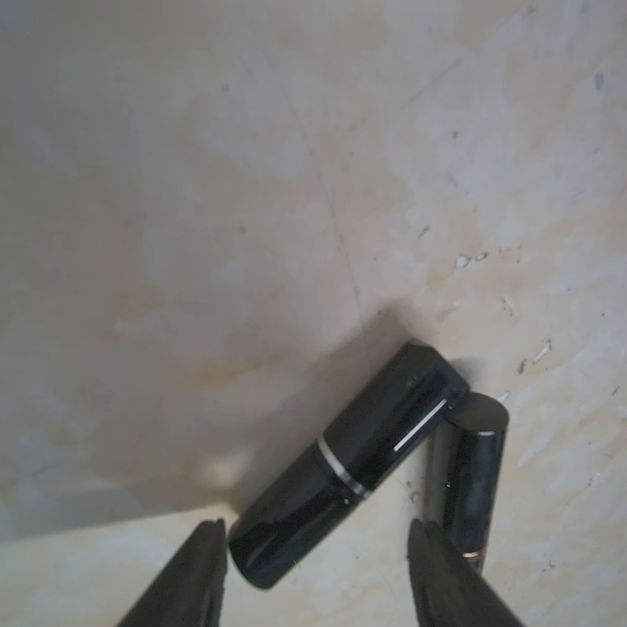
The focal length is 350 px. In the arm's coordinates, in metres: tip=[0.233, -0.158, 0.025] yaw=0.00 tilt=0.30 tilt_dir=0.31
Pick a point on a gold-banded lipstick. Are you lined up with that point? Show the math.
Gold-banded lipstick: pixel (469, 477)
Going straight down, the gripper lands at: (307, 531)
Gap right in the picture ≈ 0.050 m
Gap up in the picture ≈ 0.005 m
Picture right, in the arm's axes = (cos(yaw), sin(yaw)) = (cos(0.00), sin(0.00)) = (1.000, 0.000)
Picture up, in the arm's axes = (-sin(yaw), cos(yaw)) = (0.000, 1.000)
Move = gap right × picture right + gap up × picture up = 0.050 × (1.000, 0.000) + 0.005 × (0.000, 1.000) = (0.050, 0.005) m
Goal = tip + move = (0.233, -0.158) + (0.050, 0.005) = (0.283, -0.153) m
Length of the move = √(0.050² + 0.005²) = 0.050 m
Lined up (within 0.02 m)? 0.050 ≥ 0.02, so no
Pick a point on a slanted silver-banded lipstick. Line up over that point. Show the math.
Slanted silver-banded lipstick: pixel (353, 461)
Going straight down, the gripper lands at: (307, 531)
Gap right in the picture ≈ 0.013 m
Gap up in the picture ≈ 0.018 m
Picture right, in the arm's axes = (cos(yaw), sin(yaw)) = (cos(0.00), sin(0.00)) = (1.000, 0.000)
Picture up, in the arm's axes = (-sin(yaw), cos(yaw)) = (0.000, 1.000)
Move = gap right × picture right + gap up × picture up = 0.013 × (1.000, 0.000) + 0.018 × (0.000, 1.000) = (0.013, 0.018) m
Goal = tip + move = (0.233, -0.158) + (0.013, 0.018) = (0.246, -0.140) m
Length of the move = √(0.013² + 0.018²) = 0.022 m
Lined up to begin with (within 0.02 m)? 0.022 ≥ 0.02, so no
